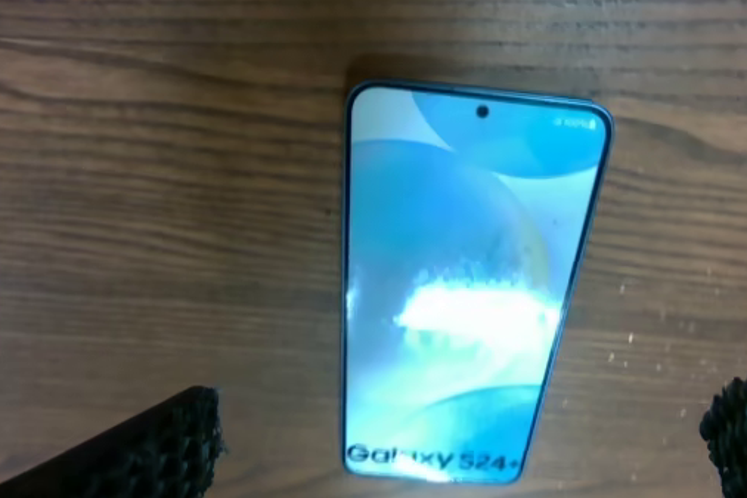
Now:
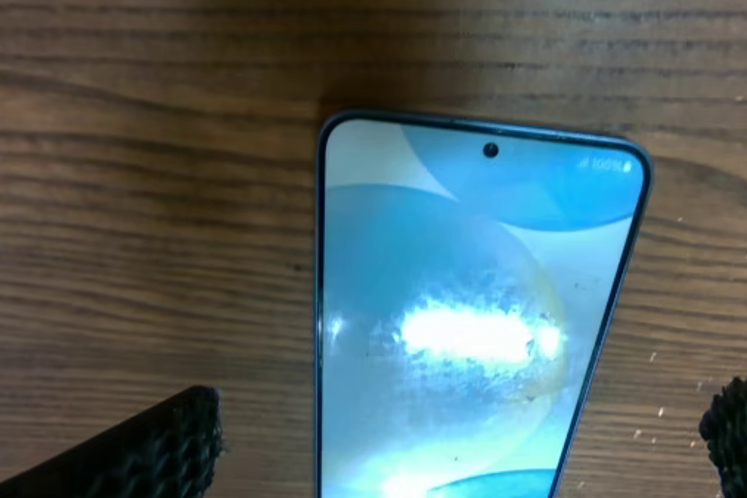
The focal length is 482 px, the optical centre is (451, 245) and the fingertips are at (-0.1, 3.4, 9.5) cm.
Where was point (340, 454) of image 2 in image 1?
[362, 376]
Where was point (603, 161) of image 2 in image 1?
[572, 120]
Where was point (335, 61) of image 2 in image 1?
[359, 41]
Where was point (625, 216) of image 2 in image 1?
[591, 165]
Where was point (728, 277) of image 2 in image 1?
[683, 220]
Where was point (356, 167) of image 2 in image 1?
[375, 126]
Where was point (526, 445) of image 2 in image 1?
[515, 365]
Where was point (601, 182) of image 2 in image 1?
[571, 137]
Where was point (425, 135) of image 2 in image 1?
[430, 99]
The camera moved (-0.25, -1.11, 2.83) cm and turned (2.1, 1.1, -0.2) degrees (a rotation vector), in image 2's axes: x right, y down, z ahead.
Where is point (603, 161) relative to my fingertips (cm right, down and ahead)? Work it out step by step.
In image 1: (572, 120)
Lens distortion: small
Without the rotation = (572, 120) rotated by (-2.1, -1.1, 0.2) degrees = (562, 140)
Parallax in x = 562 - 603 = -41 px
Pixels from centre = 562 - 451 = 111 px
Depth = (focal length · move right - pixels from centre · move ahead) / parallax = (482 · (-0.25) - 111 · 2.83) / (-41) = (-120.5 - 314.13) / (-41) = -434.63 / (-41) = 10.6 cm
Right of the camera = (x - centre x) · depth / focal length = (603 - 451) · 10.6 / 482 = 3.3 cm
Down from the camera = (y - centre y) · depth / focal length = (161 - 245) · 10.6 / 482 = -1.8 cm
Offset = (right, down, depth) - fingertips = (3.3, -1.8, 10.6) - (-0.1, 3.4, 9.5) = (3.4, -5.2, 1.1) cm
Between the fingers? no
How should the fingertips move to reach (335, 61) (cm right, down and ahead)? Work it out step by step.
In image 1: (359, 41)
Lens distortion: small
Without the rotation = (359, 41) rotated by (-2.1, -1.1, 0.2) degrees = (351, 60)
Parallax in x = 351 - 335 = 16 px
Pixels from centre = 351 - 451 = -100 px
Depth = (focal length · move right - pixels from centre · move ahead) / parallax = (482 · (-0.25) - (-100) · 2.83) / 16 = (-120.5 - (-283)) / 16 = 162.5 / 16 = 10.2 cm
Right of the camera = (x - centre x) · depth / focal length = (335 - 451) · 10.2 / 482 = -2.5 cm
Down from the camera = (y - centre y) · depth / focal length = (61 - 245) · 10.2 / 482 = -3.9 cm
Offset = (right, down, depth) - fingertips = (-2.5, -3.9, 10.2) - (-0.1, 3.4, 9.5) = (-2.4, -7.3, 0.7) cm
Between the fingers? no
